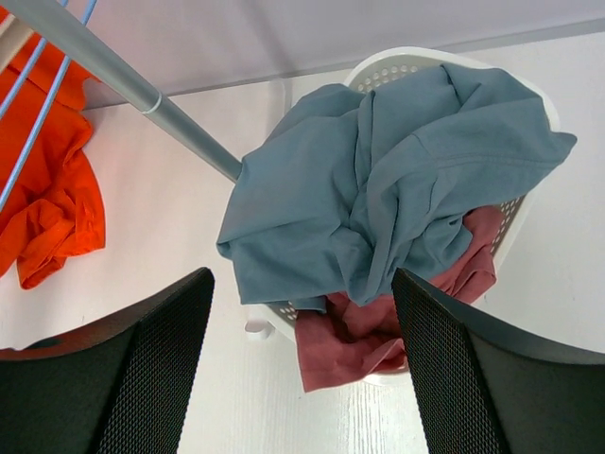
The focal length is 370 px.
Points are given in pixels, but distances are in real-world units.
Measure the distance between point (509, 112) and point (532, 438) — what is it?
0.316m

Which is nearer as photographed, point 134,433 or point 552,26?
point 134,433

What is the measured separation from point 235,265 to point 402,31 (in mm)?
389

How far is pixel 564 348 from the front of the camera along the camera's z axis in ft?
0.242

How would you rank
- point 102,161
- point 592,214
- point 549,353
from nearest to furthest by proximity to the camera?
1. point 549,353
2. point 592,214
3. point 102,161

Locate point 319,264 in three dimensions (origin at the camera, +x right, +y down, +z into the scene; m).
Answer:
(0.012, 0.035, 0.374)

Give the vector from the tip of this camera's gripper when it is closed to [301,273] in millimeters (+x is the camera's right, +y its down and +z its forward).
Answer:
(-5, 28, 225)

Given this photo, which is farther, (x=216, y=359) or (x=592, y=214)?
(x=216, y=359)

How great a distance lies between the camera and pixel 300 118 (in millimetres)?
378

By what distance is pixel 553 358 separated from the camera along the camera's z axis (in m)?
0.060

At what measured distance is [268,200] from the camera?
359 millimetres

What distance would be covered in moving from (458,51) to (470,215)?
0.993 ft

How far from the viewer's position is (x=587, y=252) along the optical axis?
1.314ft

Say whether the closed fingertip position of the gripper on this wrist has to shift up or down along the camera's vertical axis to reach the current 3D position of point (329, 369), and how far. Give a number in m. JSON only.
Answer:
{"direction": "down", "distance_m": 0.111}

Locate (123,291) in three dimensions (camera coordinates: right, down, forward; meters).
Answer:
(-0.277, 0.094, 0.555)

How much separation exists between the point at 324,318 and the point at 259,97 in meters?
0.370

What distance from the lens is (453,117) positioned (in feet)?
0.990

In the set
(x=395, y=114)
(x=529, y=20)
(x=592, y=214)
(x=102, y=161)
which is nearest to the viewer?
(x=395, y=114)

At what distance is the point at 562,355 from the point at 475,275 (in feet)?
0.915

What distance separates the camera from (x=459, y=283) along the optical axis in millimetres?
334

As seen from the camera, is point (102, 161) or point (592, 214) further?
point (102, 161)

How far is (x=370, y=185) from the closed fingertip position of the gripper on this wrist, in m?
0.161

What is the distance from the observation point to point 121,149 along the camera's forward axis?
63.7 centimetres

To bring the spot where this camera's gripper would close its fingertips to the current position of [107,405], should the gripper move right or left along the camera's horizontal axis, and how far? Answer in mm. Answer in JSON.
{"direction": "left", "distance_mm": 38}

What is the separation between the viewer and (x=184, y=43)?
53.5 centimetres

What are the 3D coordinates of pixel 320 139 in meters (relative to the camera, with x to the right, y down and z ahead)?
(0.013, -0.085, 0.348)

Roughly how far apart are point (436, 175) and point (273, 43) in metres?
0.368
